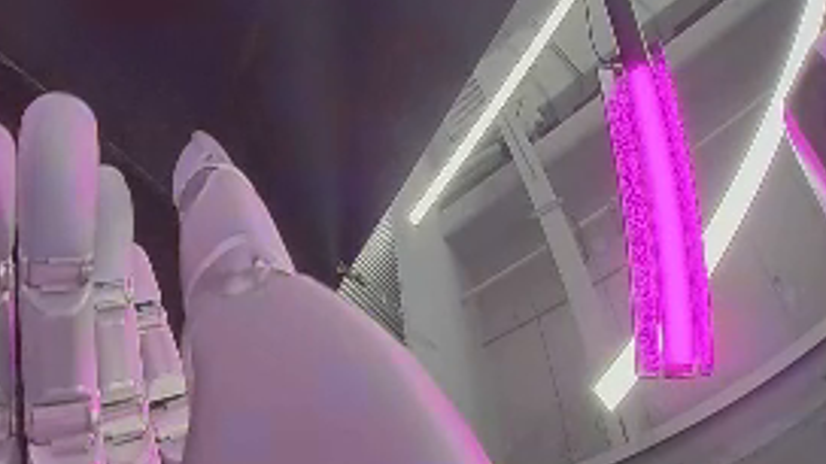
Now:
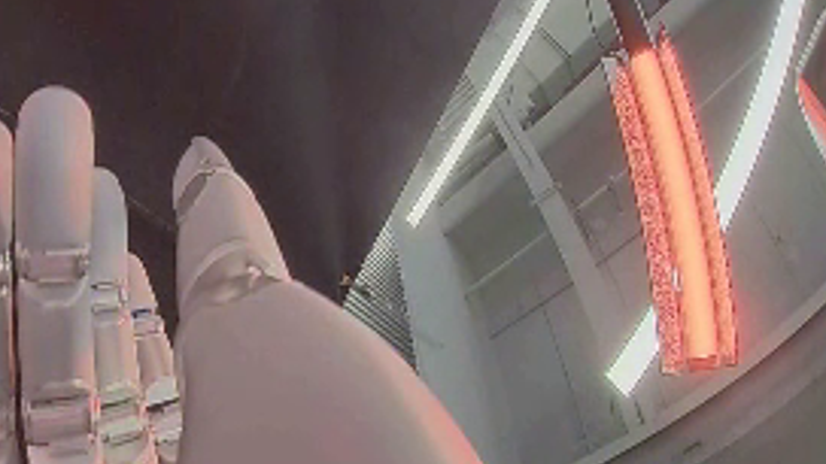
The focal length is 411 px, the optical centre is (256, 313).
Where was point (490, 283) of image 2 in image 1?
[487, 290]
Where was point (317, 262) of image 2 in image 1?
[315, 251]
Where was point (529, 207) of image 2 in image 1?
[530, 219]
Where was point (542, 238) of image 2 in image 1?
[540, 251]
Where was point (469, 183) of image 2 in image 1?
[472, 190]
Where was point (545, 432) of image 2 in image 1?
[531, 443]
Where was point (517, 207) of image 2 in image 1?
[518, 218]
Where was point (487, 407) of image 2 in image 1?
[475, 412]
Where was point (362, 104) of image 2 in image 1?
[368, 97]
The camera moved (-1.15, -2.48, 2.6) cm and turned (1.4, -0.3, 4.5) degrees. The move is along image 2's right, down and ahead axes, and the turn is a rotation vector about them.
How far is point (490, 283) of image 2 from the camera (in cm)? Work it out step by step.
Same point in image 1: (487, 290)
Lens distortion: too large to triangulate
Estimated depth ≈ 292.8 cm
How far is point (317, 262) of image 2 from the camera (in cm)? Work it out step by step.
Same point in image 1: (315, 251)
Lens distortion: too large to triangulate
Estimated depth ≈ 135.0 cm
